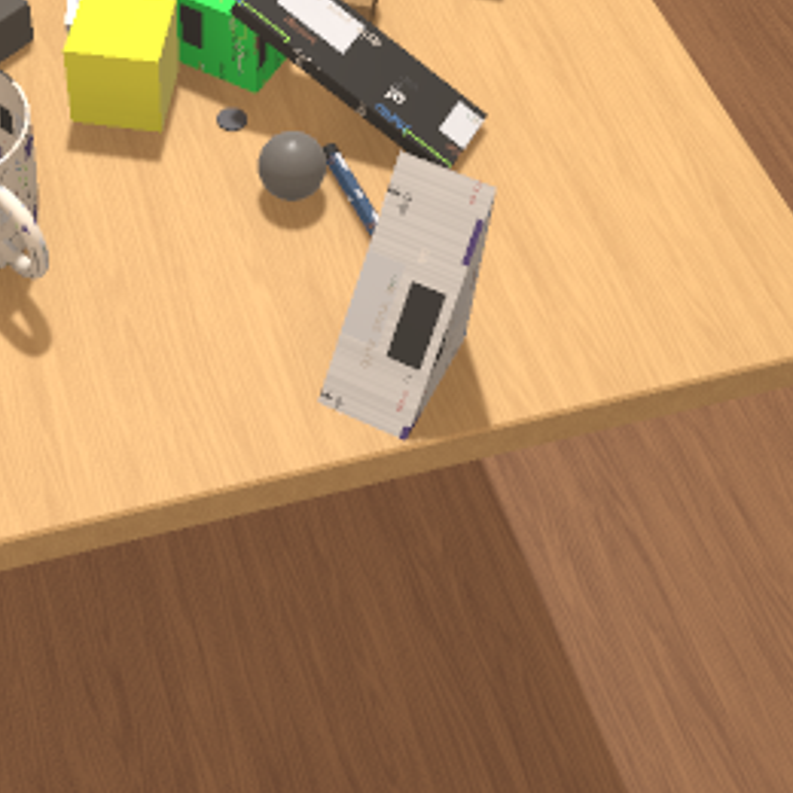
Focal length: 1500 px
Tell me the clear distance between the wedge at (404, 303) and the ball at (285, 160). 3.0 inches
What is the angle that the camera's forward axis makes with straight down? 36°
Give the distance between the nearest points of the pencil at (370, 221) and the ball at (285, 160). 0.4 inches
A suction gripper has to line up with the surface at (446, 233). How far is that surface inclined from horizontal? 56°
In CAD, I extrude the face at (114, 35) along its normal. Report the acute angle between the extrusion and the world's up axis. 0°
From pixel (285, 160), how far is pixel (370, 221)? 2.4 inches
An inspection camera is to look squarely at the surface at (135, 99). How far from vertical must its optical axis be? 90°
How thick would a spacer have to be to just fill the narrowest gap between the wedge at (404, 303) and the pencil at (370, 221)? 1.1 inches
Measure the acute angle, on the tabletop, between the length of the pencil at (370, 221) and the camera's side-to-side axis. 64°
